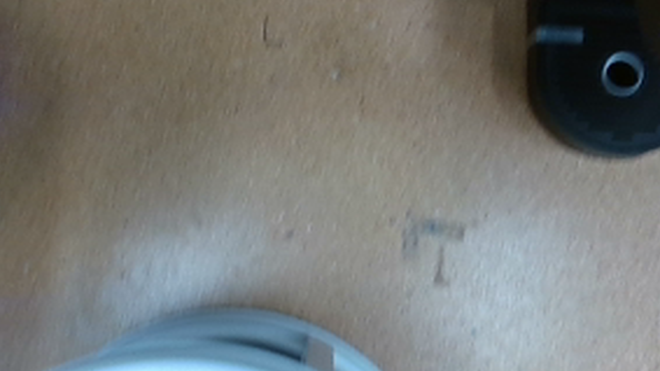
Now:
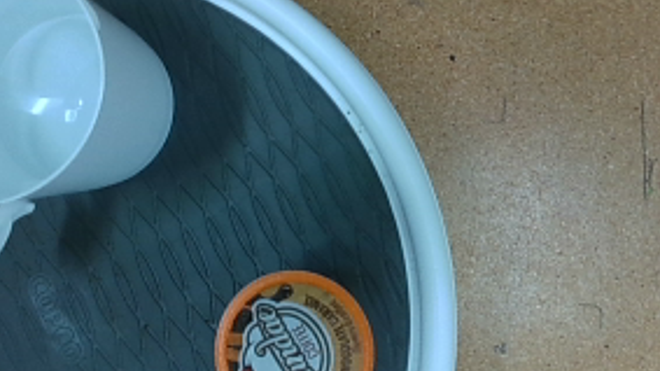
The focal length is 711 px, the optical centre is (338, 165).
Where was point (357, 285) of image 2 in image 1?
out of view
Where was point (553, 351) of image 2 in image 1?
out of view
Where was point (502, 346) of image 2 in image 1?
out of view
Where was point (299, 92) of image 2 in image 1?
out of view
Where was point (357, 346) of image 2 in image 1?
out of view
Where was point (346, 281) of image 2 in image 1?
out of view
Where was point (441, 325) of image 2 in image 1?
out of view
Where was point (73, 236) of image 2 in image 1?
out of view
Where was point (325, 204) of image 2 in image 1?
out of view
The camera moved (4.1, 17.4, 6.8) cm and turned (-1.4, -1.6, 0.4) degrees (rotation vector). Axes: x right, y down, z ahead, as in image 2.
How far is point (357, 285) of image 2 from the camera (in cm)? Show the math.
In image 1: out of view, so can't triangulate
Depth ≈ 26.8 cm
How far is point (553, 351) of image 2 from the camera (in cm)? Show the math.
In image 1: out of view, so can't triangulate
Depth ≈ 43.6 cm
